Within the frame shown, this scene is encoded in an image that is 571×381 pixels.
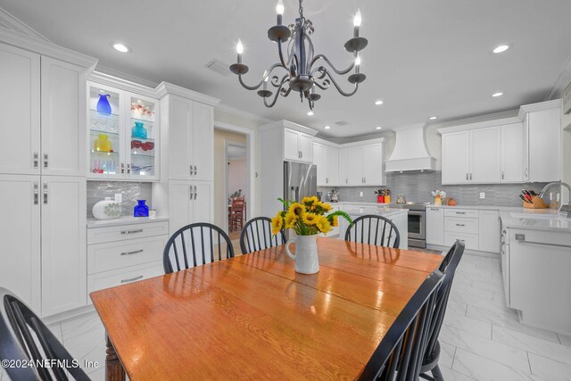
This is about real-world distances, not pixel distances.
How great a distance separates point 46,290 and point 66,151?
1194 millimetres

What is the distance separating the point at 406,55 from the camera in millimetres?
2500

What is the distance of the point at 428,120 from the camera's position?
471 cm

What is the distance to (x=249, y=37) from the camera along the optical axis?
2189 millimetres

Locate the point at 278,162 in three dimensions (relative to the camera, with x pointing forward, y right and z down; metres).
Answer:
(4.23, -0.12, -0.48)

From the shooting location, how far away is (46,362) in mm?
597

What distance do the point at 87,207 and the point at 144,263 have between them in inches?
34.7

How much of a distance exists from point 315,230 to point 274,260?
467 millimetres

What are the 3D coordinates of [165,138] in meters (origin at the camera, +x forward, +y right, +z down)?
(2.90, -1.43, -0.62)

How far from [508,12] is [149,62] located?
10.8ft

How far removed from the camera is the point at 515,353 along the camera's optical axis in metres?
1.73

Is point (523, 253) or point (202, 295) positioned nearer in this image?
point (202, 295)

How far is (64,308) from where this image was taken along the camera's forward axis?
2125 millimetres

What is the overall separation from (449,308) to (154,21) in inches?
147

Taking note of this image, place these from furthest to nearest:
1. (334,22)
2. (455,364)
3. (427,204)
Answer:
(427,204) > (334,22) > (455,364)

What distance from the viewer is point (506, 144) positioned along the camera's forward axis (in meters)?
4.10

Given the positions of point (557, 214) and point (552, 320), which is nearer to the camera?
point (552, 320)

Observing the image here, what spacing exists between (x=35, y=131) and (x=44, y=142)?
0.32ft

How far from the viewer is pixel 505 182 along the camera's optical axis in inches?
162

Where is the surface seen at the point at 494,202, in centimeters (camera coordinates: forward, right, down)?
(443, 381, 21)

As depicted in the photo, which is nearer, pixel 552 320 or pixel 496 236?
pixel 552 320

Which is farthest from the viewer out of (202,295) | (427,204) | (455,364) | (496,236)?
(427,204)

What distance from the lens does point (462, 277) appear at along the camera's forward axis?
10.6 ft
